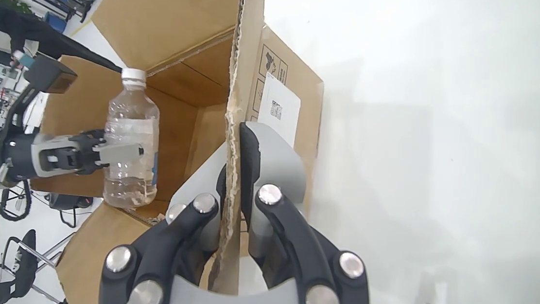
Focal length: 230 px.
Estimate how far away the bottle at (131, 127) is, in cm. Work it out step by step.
Actual size ≈ 18.4 cm
Edges: (129, 208), (133, 68)
Apparent size = √((133 - 129)² + (208 - 68)²) = 140 px
Depth = focal length × actual size / apparent size = 230 × 18.4 / 140 = 30.2 cm
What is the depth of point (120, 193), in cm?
30.0
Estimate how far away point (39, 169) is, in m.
0.259
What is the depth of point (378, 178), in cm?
28.2
